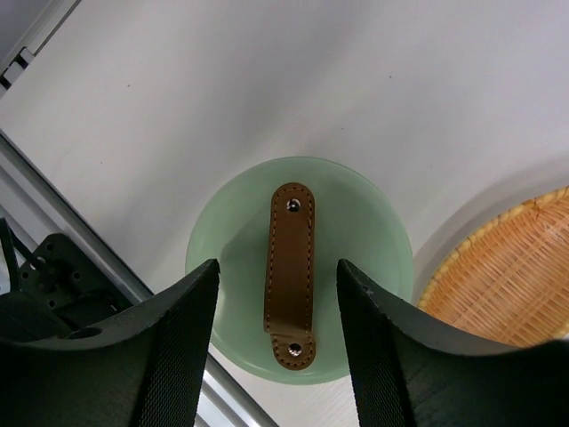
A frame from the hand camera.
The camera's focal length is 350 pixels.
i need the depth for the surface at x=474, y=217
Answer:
11.9 inches
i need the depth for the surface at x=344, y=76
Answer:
12.2 inches
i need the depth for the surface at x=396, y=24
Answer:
11.9 inches
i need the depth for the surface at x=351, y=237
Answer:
6.1 inches
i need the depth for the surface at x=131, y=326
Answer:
3.1 inches
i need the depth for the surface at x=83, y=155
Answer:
13.6 inches
